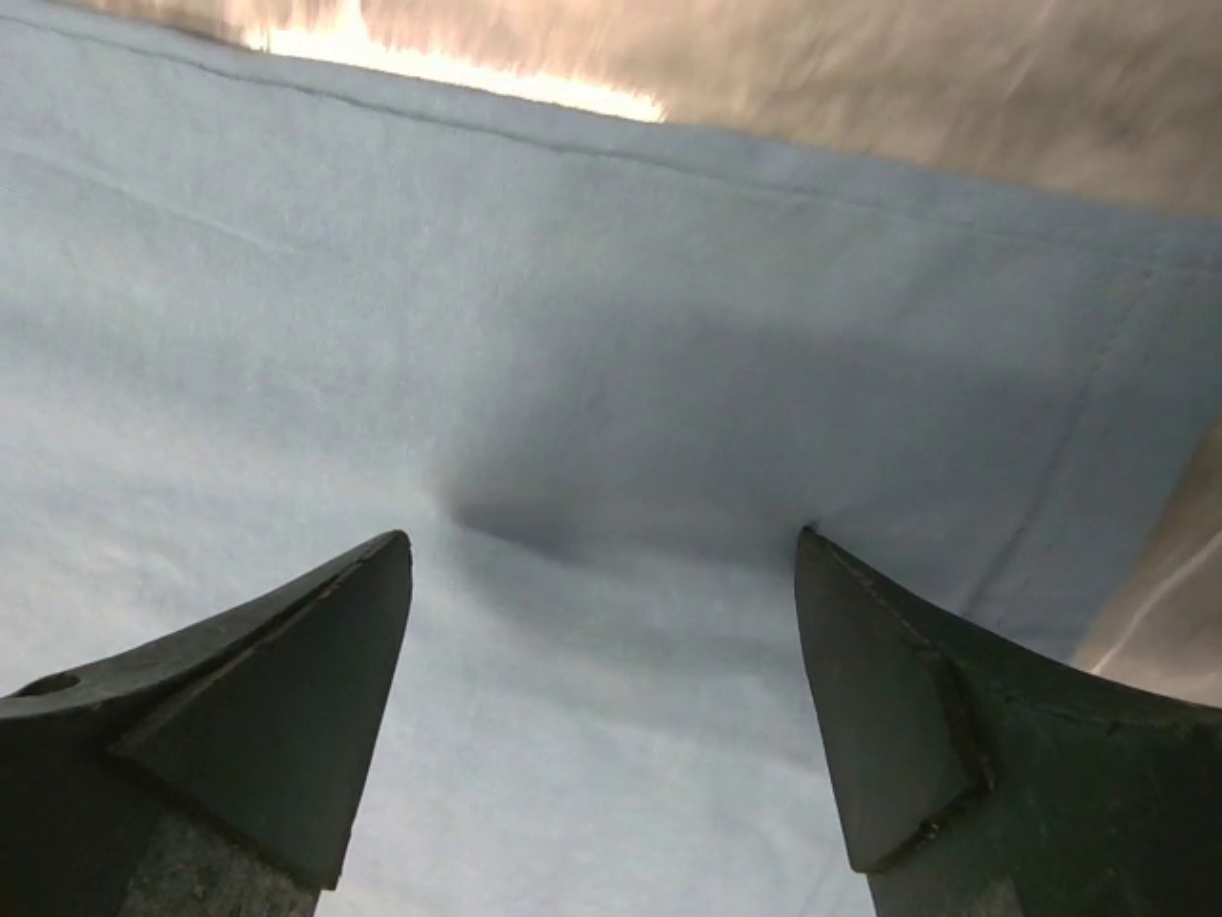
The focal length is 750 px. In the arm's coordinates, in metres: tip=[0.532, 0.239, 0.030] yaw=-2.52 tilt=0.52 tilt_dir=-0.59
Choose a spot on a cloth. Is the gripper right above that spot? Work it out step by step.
Cloth: pixel (325, 306)
Spot straight below the gripper: (610, 525)
Offset right in the image ≈ -0.058 m
Offset up in the image ≈ 0.044 m
Image right, in the arm's axes = (cos(yaw), sin(yaw)) = (cos(-2.52), sin(-2.52)) = (-0.813, -0.582)
Image up, in the arm's axes = (-sin(yaw), cos(yaw)) = (0.582, -0.813)
Move = offset right · image right + offset up · image up = -0.058 · (-0.813, -0.582) + 0.044 · (0.582, -0.813) = (0.073, -0.002) m
Target = tip + move = (0.532, 0.239) + (0.073, -0.002) = (0.605, 0.237) m
Length of the move = √(0.073² + (-0.002)²) = 0.073 m
Lined up (within 0.02 m)? 0.073 ≥ 0.02, so no
